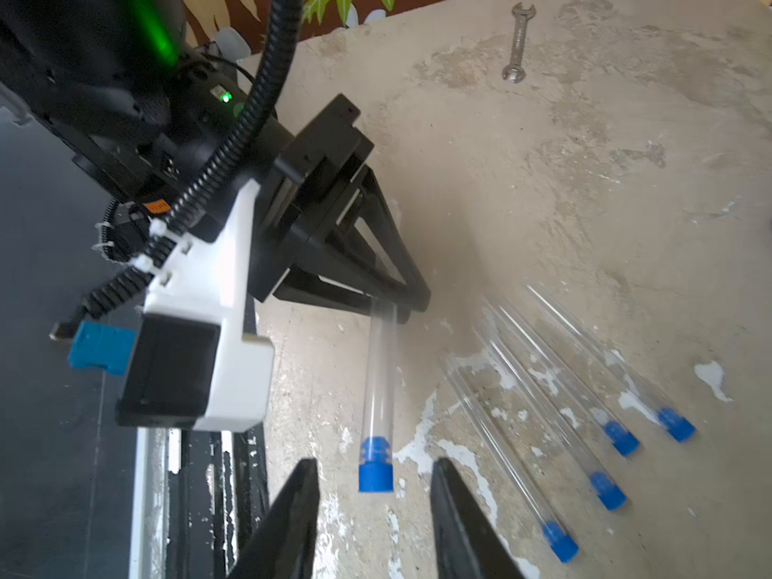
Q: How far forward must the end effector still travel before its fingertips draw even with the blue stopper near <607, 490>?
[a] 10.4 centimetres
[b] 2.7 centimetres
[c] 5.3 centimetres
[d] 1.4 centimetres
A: a
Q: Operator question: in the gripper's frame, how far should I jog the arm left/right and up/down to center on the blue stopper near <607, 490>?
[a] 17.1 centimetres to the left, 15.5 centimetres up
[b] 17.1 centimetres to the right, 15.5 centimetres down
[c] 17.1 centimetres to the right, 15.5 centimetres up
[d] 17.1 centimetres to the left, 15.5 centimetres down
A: b
